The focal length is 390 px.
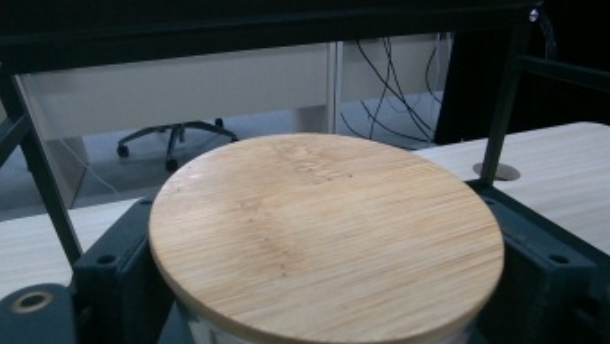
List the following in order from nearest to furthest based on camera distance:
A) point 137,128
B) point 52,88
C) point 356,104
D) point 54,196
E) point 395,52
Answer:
point 54,196 → point 52,88 → point 137,128 → point 395,52 → point 356,104

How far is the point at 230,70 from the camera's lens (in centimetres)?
153.6

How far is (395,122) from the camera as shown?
7.235ft

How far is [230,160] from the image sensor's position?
0.081m

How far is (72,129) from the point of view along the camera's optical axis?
1.451 meters

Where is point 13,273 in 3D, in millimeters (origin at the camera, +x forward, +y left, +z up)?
(305, 243, -84)

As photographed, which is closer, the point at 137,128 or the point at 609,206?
the point at 609,206

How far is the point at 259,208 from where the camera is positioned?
6.6 centimetres

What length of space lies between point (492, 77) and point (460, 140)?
9.61 inches

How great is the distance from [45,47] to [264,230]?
0.754 ft

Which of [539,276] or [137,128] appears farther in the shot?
[137,128]

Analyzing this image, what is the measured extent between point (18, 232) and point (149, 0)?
0.917ft

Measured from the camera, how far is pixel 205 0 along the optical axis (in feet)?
0.791

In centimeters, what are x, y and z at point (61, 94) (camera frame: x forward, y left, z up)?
(138.4, 89.5, 28.8)

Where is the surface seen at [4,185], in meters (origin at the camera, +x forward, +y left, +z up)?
(1.802, 1.469, -0.065)

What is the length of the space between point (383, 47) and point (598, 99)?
761 mm

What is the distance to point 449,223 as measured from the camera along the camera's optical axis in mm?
65

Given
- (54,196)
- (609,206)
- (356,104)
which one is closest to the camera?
(54,196)

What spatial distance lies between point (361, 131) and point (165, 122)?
41.29 inches

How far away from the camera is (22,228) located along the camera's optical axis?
1.201 feet

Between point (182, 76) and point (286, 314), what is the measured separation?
156.7 cm

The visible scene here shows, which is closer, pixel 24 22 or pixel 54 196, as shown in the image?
pixel 24 22

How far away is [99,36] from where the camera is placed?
0.744ft
